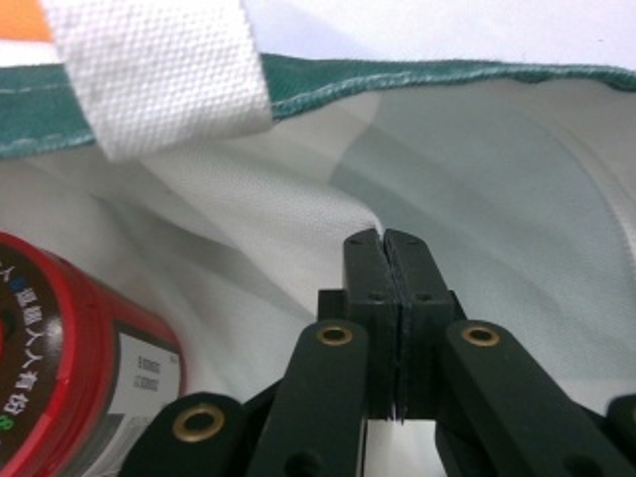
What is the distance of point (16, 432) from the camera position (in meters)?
0.087

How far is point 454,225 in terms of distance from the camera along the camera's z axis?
0.186 meters

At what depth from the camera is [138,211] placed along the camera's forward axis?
0.183 metres

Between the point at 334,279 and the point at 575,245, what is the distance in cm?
10.6

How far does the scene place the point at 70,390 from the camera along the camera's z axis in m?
0.092

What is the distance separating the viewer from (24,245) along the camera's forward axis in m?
0.103

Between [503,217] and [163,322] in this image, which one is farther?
[503,217]

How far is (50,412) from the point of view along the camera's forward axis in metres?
0.089

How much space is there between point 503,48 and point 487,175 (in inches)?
2.93

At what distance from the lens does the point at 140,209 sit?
0.183 m

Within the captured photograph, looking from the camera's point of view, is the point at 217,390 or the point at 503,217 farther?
the point at 503,217

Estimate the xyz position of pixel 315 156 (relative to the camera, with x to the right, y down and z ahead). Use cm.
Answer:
(-0.1, -3.7, 19.7)

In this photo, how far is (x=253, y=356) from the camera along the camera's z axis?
6.43 inches

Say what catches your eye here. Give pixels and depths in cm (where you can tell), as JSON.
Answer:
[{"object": "can", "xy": [12, 348], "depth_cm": 9.2}, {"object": "white strap", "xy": [156, 68]}]

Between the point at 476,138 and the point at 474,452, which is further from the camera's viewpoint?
the point at 476,138

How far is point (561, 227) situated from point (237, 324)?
5.62 inches

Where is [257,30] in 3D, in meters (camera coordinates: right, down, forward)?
(-0.031, -0.107, 0.225)

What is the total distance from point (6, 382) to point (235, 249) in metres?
0.094
